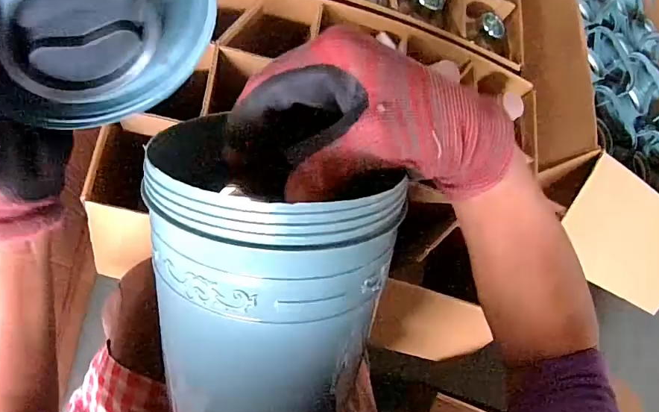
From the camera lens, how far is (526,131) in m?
0.67

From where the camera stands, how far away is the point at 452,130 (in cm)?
21.4

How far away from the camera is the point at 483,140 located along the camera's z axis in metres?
0.22

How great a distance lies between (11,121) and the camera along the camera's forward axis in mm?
180

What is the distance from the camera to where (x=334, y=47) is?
207 mm

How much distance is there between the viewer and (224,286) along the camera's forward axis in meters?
0.19

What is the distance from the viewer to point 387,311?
23.65 inches

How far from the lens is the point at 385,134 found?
0.20 meters

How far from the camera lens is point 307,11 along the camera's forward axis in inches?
24.03
